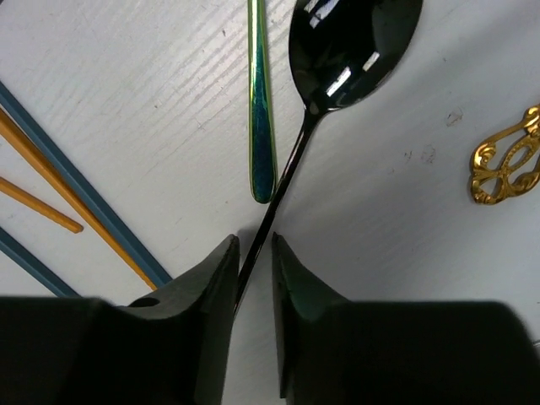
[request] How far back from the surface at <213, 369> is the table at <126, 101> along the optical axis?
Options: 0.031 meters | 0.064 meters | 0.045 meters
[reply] 0.045 meters
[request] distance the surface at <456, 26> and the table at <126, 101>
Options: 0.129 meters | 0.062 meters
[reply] 0.129 meters
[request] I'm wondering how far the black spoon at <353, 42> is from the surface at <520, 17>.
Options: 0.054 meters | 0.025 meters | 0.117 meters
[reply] 0.054 meters
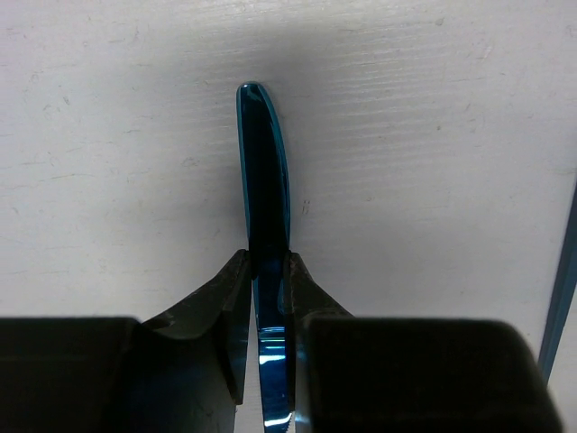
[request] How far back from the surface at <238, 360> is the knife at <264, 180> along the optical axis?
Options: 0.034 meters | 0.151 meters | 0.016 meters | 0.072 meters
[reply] 0.034 meters
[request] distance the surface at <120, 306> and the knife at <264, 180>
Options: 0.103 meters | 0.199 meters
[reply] 0.103 meters
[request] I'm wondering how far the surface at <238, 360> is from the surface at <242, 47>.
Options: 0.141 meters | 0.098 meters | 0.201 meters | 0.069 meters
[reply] 0.098 meters
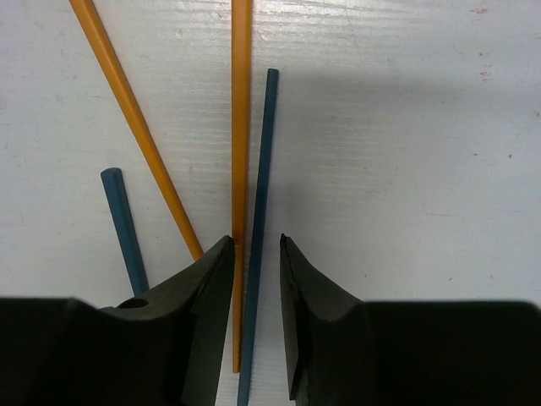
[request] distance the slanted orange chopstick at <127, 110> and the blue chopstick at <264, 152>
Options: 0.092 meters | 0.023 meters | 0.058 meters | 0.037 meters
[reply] 0.058 meters
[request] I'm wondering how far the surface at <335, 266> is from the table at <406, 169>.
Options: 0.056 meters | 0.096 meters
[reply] 0.056 meters
